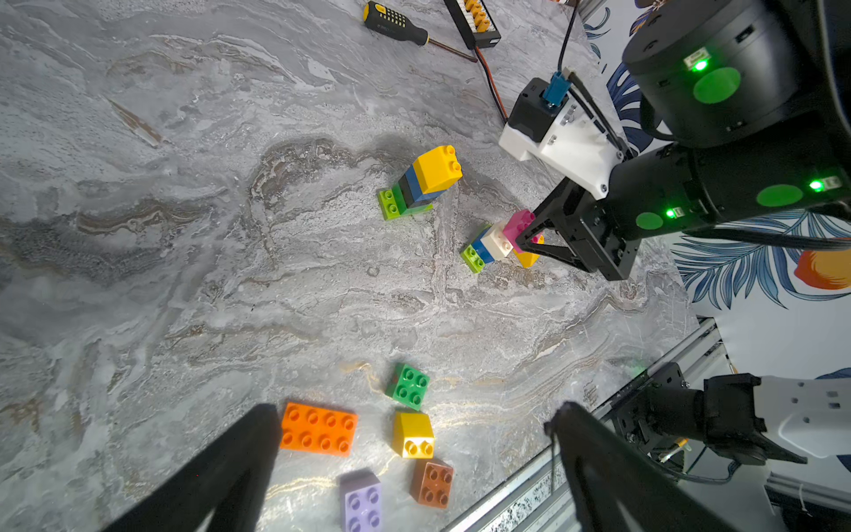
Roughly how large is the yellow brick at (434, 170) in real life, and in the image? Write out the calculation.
Actual span ≈ 4.1 cm
Endpoints: (417, 177), (458, 162)
Span in the image = sqrt((458 - 417)^2 + (177 - 162)^2) = 44 px
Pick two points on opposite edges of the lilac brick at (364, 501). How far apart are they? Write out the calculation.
Actual span ≈ 3.2 cm
Endpoints: (342, 502), (381, 501)
Span in the image = sqrt((381 - 342)^2 + (502 - 501)^2) = 39 px
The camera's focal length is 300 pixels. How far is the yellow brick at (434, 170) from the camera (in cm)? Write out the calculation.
Distance = focal length * actual span / span in the image = 300 * 4.1 / 44 = 28.0 cm
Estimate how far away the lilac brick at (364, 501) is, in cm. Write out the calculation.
Distance = focal length * actual span / span in the image = 300 * 3.2 / 39 = 24.6 cm
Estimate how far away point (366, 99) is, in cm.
37.0
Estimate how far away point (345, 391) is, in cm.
28.1
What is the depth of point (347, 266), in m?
0.310
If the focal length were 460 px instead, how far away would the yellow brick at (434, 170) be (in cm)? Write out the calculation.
Distance = focal length * actual span / span in the image = 460 * 4.1 / 44 = 42.9 cm
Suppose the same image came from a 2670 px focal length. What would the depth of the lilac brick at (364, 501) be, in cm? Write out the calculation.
Distance = focal length * actual span / span in the image = 2670 * 3.2 / 39 = 219.1 cm
